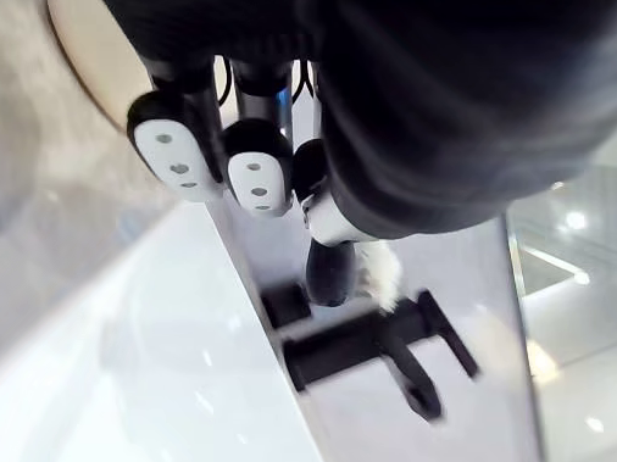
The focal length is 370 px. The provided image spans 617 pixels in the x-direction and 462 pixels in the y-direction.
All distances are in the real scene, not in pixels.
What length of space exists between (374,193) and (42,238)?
0.641 feet

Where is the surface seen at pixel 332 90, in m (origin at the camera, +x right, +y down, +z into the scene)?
(0.004, -0.025, 0.065)

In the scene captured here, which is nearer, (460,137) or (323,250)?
(460,137)

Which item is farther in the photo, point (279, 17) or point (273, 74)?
point (273, 74)

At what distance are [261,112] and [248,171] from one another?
0.023m

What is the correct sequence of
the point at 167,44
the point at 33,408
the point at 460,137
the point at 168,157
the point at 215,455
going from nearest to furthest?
the point at 460,137 < the point at 167,44 < the point at 168,157 < the point at 33,408 < the point at 215,455

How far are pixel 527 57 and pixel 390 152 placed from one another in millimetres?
23

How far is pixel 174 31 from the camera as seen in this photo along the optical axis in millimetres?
74

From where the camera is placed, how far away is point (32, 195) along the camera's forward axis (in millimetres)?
194

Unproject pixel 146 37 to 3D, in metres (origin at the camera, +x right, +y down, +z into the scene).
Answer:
(-0.033, -0.040, 0.076)

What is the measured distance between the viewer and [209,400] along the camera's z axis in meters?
0.292

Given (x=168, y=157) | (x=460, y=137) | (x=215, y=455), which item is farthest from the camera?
(x=215, y=455)

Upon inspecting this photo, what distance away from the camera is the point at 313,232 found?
118 millimetres

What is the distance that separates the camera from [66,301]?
20.7 centimetres

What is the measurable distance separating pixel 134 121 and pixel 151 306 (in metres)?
0.205

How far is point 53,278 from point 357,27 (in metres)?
0.212

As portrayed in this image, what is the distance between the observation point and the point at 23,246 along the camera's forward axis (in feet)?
0.611

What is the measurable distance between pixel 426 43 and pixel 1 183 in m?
0.206

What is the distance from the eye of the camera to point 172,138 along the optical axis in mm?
96

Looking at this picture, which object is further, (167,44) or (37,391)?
(37,391)

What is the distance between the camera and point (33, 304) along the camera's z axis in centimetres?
18.7

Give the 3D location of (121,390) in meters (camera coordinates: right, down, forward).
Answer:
(-0.118, 0.101, 0.241)

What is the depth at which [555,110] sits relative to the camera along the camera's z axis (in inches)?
1.91
